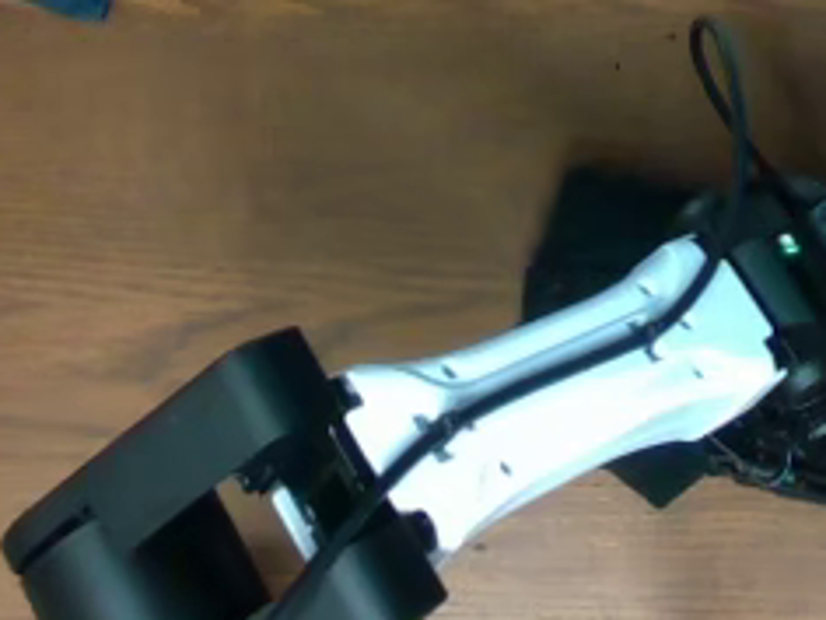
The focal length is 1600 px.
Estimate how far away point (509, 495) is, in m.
0.475
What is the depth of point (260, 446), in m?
0.440
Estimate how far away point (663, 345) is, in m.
0.539
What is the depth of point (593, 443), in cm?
50.3
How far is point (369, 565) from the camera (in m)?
0.428
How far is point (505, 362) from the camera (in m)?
0.500
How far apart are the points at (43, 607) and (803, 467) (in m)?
0.371
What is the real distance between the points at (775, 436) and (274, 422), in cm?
32.9
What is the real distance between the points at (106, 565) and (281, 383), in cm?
7.7
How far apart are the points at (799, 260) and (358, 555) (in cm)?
23.3
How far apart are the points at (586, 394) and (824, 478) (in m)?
0.256
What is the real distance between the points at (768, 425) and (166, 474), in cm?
32.7
